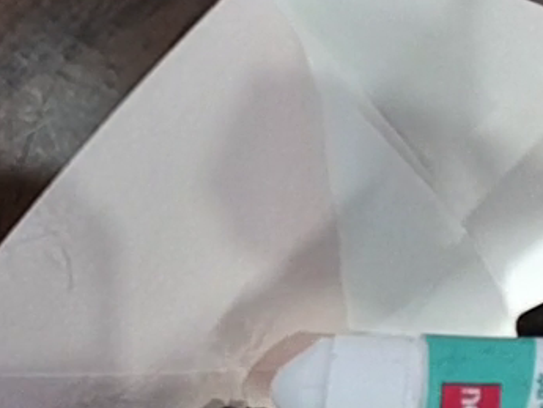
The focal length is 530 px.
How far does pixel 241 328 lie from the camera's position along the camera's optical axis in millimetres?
101

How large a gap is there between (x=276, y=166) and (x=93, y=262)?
4.0 centimetres

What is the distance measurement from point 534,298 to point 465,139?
0.052 metres

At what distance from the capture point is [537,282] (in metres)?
0.138

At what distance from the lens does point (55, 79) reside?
3.40 inches

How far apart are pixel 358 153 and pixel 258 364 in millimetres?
49

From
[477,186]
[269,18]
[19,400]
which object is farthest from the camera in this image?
[477,186]

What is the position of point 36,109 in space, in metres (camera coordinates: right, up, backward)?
(-0.041, 0.016, -0.085)

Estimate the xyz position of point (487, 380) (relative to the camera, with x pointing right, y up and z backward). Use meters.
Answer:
(0.034, -0.028, -0.077)

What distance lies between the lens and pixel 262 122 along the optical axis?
0.338 ft

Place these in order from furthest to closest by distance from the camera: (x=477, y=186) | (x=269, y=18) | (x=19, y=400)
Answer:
(x=477, y=186) > (x=269, y=18) > (x=19, y=400)

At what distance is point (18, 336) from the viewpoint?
0.272ft

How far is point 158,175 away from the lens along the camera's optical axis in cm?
9.4

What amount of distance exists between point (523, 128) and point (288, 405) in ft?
0.322

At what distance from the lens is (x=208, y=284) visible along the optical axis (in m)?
0.098

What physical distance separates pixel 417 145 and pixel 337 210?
1.04 inches

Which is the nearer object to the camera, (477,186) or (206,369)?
(206,369)

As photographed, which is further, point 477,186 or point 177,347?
point 477,186

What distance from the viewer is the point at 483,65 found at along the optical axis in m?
0.128

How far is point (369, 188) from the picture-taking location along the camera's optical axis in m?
0.114

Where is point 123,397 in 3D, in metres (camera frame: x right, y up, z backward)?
(-0.027, -0.036, -0.091)
